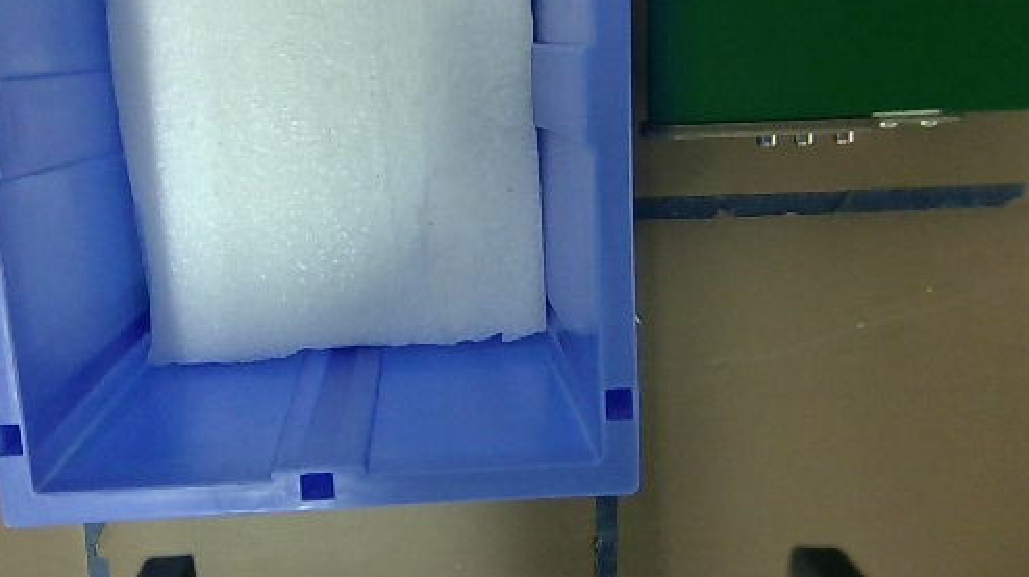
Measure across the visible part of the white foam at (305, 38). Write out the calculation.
Real span ≈ 16.6 cm
Endpoints: (113, 44), (530, 31)
Apparent span = sqrt((530 - 113)^2 + (44 - 31)^2) = 417 px
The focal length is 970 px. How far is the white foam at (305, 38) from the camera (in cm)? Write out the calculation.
Distance from the camera = focal length * real span / apparent span = 970 * 16.6 / 417 = 38.6 cm
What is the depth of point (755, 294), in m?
0.438
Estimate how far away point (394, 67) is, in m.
0.390
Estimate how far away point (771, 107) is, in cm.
35.5
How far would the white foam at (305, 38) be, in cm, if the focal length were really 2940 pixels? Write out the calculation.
Distance from the camera = focal length * real span / apparent span = 2940 * 16.6 / 417 = 117.0 cm
